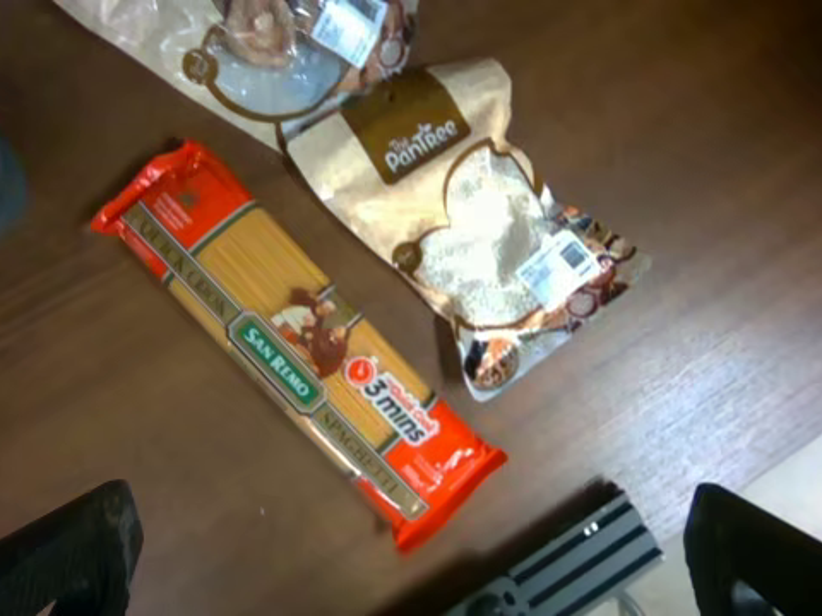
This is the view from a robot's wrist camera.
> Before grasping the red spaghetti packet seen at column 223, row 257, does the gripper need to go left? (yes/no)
Yes.
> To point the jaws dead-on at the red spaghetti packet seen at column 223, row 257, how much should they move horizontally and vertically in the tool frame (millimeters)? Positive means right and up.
(-127, -50)
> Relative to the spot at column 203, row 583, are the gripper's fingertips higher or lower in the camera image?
Higher.
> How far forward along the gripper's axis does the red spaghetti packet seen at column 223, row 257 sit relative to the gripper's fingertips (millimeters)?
272
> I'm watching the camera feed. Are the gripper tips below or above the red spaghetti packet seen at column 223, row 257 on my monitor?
Below.
